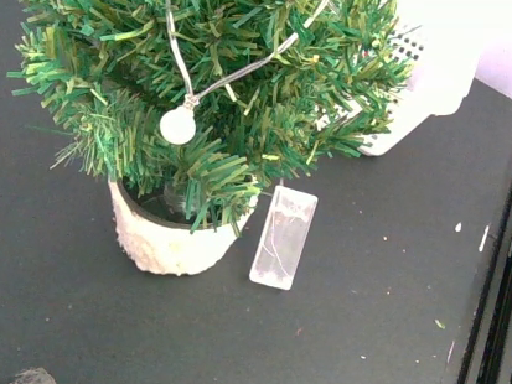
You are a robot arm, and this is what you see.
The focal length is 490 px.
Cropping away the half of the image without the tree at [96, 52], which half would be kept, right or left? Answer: left
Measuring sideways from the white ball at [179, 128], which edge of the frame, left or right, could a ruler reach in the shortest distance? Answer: left
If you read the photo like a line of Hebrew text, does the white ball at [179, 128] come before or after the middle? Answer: after
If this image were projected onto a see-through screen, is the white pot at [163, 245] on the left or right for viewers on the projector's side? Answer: left
